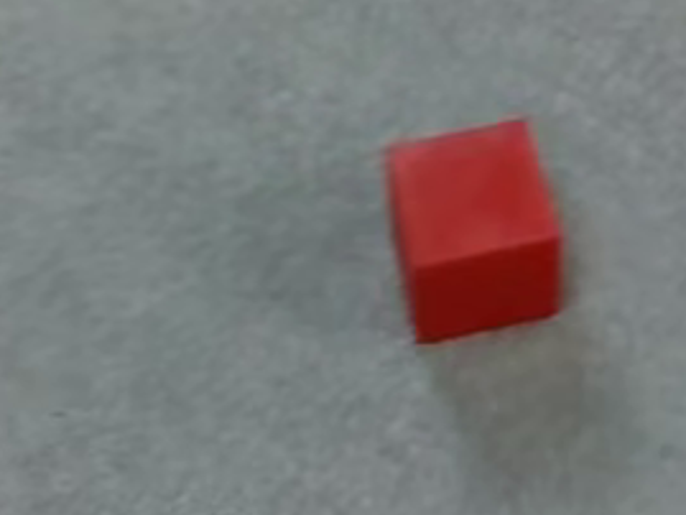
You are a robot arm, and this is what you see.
Looking through the camera, pixel (284, 151) is about 46.0 centimeters away.
Looking through the camera, pixel (19, 401) is about 41.7 centimeters away.
Looking through the camera, pixel (309, 116) is about 46.7 centimeters away.
Looking through the camera, pixel (554, 108) is about 46.1 centimeters away.
